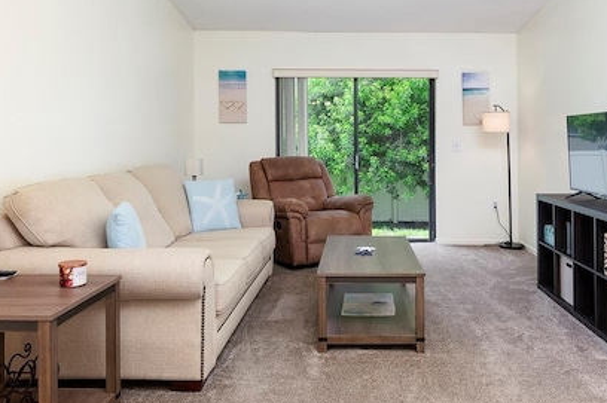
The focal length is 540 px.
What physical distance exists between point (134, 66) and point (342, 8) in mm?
1958

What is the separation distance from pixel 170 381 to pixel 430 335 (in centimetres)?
132

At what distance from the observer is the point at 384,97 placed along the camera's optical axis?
603 cm

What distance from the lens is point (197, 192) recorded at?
408cm

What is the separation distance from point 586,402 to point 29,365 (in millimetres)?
2084

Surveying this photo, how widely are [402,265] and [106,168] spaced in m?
2.00

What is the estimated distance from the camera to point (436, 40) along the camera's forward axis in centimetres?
571

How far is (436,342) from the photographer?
266 cm

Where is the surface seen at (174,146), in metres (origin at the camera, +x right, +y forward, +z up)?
(-1.17, 5.13, 0.51)

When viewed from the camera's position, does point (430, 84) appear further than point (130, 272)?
Yes

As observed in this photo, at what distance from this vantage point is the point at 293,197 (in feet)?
17.1

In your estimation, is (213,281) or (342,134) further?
(342,134)

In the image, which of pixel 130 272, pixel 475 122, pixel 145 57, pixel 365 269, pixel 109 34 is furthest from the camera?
pixel 475 122

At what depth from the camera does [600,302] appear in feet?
8.85

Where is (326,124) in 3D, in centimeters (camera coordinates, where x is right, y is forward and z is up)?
(28, 614, 88)

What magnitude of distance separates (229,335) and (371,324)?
0.73 meters

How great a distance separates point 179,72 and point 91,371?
3618 millimetres

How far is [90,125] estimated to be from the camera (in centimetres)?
331

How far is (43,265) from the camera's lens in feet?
6.98

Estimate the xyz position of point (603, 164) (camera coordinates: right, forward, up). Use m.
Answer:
(1.71, 2.88, 0.21)

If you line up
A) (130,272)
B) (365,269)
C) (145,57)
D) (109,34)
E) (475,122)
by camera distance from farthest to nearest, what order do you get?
1. (475,122)
2. (145,57)
3. (109,34)
4. (365,269)
5. (130,272)

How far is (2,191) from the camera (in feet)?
8.10

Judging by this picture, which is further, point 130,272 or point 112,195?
point 112,195
